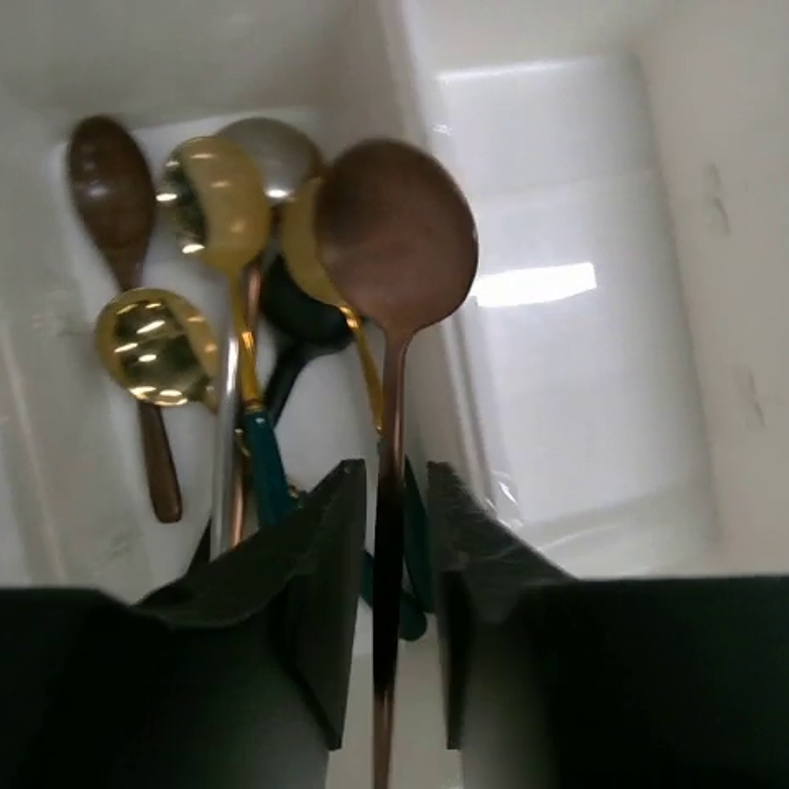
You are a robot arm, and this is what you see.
Question: From the camera, how far is the dark green handle at x=275, y=502, in centimeters?
Answer: 25.0 cm

Question: how far ahead of the gripper tips is the copper spoon at x=110, y=181 along its axis
(Unit: centimeters)
Answer: 13.9 cm

Question: how far is the dark green handle at x=275, y=502 off the gripper centerline, left or right, in centimeters?
Answer: 4.9 cm left

